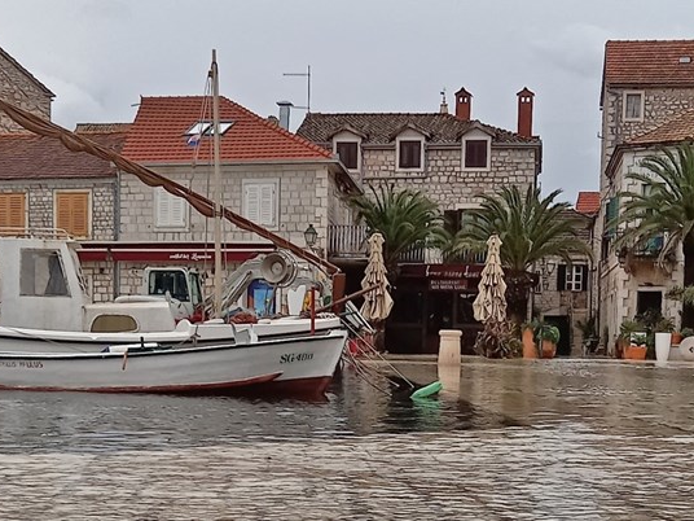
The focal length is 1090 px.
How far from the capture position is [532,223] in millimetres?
34267

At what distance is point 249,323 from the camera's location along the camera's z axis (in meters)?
16.8

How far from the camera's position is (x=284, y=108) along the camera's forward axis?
1691 inches

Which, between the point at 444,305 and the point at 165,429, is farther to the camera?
the point at 444,305

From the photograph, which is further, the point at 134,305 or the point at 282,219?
the point at 282,219

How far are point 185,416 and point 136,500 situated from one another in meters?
6.19

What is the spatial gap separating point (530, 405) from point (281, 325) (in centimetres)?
418

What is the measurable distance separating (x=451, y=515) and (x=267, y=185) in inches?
1085

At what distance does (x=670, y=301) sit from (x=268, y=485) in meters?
29.2

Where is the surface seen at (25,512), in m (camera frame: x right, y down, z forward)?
(-1.90, 1.48, 6.48)

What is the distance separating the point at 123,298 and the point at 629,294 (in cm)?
2140

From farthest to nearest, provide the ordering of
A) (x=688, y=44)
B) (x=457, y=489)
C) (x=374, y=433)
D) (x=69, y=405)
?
(x=688, y=44) → (x=69, y=405) → (x=374, y=433) → (x=457, y=489)

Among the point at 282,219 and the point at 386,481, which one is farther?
the point at 282,219

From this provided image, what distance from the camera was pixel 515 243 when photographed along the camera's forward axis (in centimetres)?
3419

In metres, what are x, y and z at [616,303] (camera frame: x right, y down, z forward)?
(9.06, 1.46, 36.34)

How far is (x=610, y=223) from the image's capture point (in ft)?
110

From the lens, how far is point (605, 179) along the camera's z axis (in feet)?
147

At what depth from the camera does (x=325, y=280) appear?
3114cm

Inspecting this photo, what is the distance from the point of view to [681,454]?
31.2 ft

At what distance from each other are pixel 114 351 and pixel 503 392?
6062 mm

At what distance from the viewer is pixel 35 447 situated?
32.1 ft

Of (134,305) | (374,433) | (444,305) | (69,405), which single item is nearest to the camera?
(374,433)

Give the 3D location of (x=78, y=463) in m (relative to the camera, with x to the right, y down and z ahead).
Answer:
(-2.12, 1.60, 8.66)
